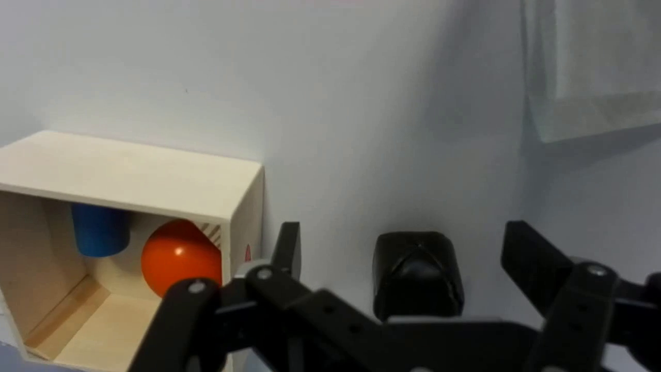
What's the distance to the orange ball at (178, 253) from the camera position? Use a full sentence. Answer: Looking through the camera, the orange ball at (178, 253) is about 0.209 metres away.
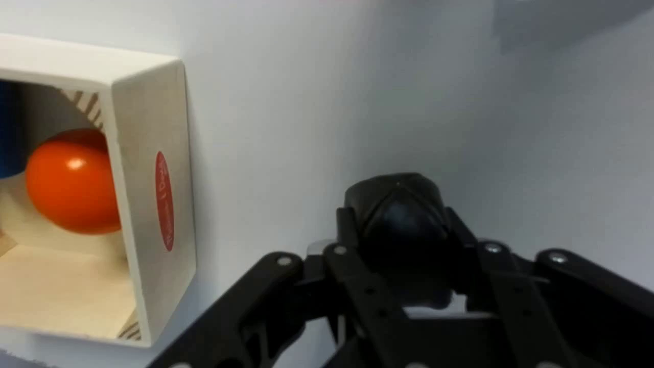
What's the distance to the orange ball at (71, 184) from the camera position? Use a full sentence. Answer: Looking through the camera, the orange ball at (71, 184) is about 0.163 metres away.
